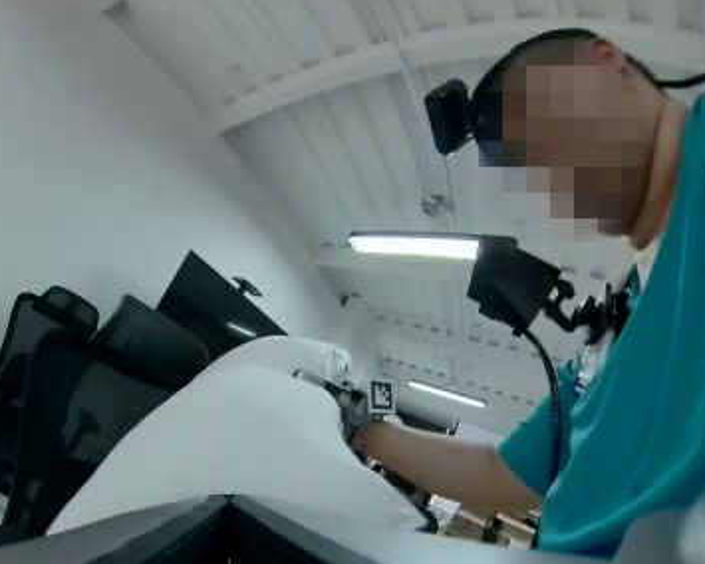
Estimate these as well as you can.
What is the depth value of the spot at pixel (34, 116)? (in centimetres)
approximately 97.5 cm
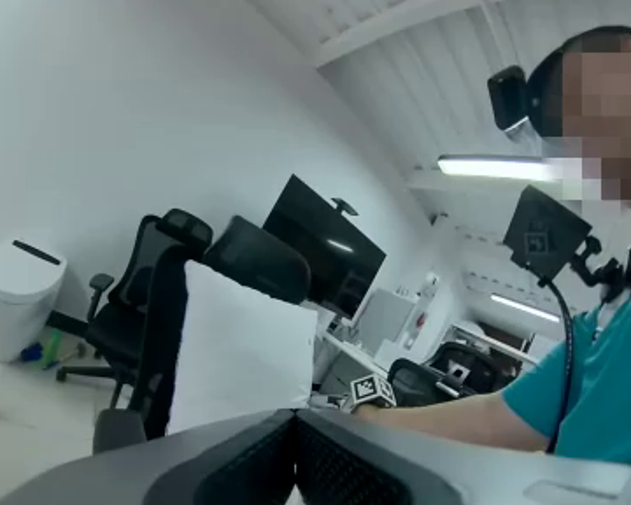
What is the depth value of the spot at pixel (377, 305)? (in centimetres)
approximately 286.1 cm
